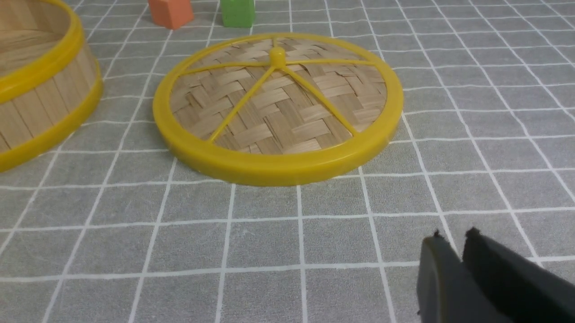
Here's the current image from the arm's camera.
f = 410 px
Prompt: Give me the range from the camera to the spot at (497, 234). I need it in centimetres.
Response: It's roughly 27.2 cm from the lens.

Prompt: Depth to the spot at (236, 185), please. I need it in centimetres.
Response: 31.3 cm or so.

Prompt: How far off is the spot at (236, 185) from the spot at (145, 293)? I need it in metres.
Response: Around 0.101 m.

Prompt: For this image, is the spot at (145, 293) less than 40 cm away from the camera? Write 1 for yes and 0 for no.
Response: 1

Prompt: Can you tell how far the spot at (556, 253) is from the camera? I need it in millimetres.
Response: Around 259 mm.

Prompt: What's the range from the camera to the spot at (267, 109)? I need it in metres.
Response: Somewhere near 0.336 m.

